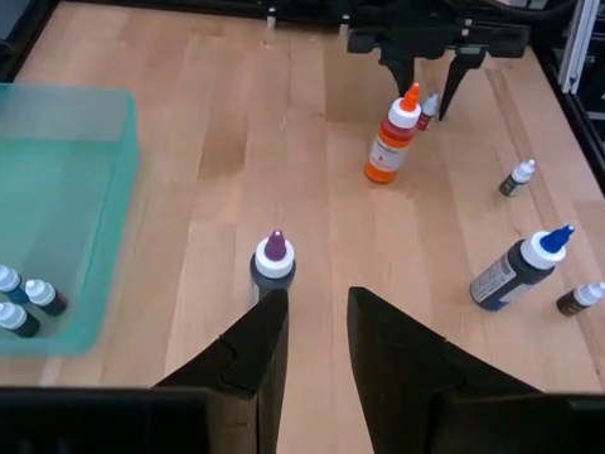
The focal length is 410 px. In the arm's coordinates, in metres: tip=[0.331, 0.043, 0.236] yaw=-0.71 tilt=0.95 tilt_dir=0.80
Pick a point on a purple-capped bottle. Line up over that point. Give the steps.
Purple-capped bottle: at (272, 264)
Going straight down, the gripper lands at: (271, 436)
Offset right in the picture: about -0.005 m
Offset up in the picture: about 0.095 m
Picture right, in the arm's axes = (cos(yaw), sin(yaw)) = (cos(-0.71), sin(-0.71)) = (0.758, -0.652)
Picture up, in the arm's axes = (-sin(yaw), cos(yaw)) = (0.652, 0.758)
Move = offset right * picture right + offset up * picture up = -0.005 * (0.758, -0.652) + 0.095 * (0.652, 0.758) = (0.058, 0.075) m
Goal = tip + move = (0.331, 0.043) + (0.058, 0.075) = (0.389, 0.118) m
Length of the move = sqrt(0.058^2 + 0.075^2) = 0.095 m
Already lined up (within 0.02 m)? 0.095 >= 0.02, so no
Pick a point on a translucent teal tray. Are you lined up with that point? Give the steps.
Translucent teal tray: at (6, 175)
Going straight down, the gripper lands at: (271, 436)
Offset right in the picture: about -0.276 m
Offset up in the picture: about 0.236 m
Picture right, in the arm's axes = (cos(yaw), sin(yaw)) = (cos(-0.71), sin(-0.71)) = (0.758, -0.652)
Picture up, in the arm's axes = (-sin(yaw), cos(yaw)) = (0.652, 0.758)
Move = offset right * picture right + offset up * picture up = -0.276 * (0.758, -0.652) + 0.236 * (0.652, 0.758) = (-0.055, 0.359) m
Goal = tip + move = (0.331, 0.043) + (-0.055, 0.359) = (0.276, 0.402) m
Length of the move = sqrt((-0.055)^2 + 0.359^2) = 0.363 m
Lined up (within 0.02 m)? 0.363 >= 0.02, so no
